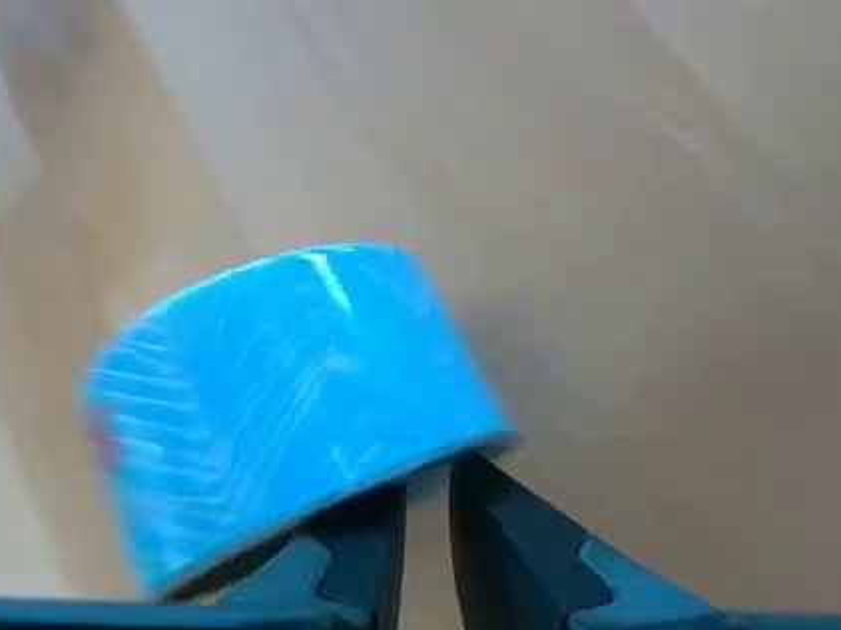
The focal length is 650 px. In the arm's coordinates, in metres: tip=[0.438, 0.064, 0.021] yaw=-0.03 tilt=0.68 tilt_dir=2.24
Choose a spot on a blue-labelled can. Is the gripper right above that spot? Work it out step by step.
Blue-labelled can: at (289, 399)
Where the gripper would land: (423, 478)
Gap right in the picture ≈ -0.006 m
Gap up in the picture ≈ 0.011 m
Picture right, in the arm's axes = (cos(yaw), sin(yaw)) = (cos(-0.03), sin(-0.03)) = (1.000, -0.030)
Picture up, in the arm's axes = (-sin(yaw), cos(yaw)) = (0.030, 1.000)
Move = gap right · picture right + gap up · picture up = -0.006 · (1.000, -0.030) + 0.011 · (0.030, 1.000) = (-0.006, 0.011) m
New position = tip + move = (0.438, 0.064) + (-0.006, 0.011) = (0.432, 0.075) m
Length of the move = √((-0.006)² + 0.011²) = 0.013 m
Lined up (within 0.02 m)? 0.013 < 0.02, so yes
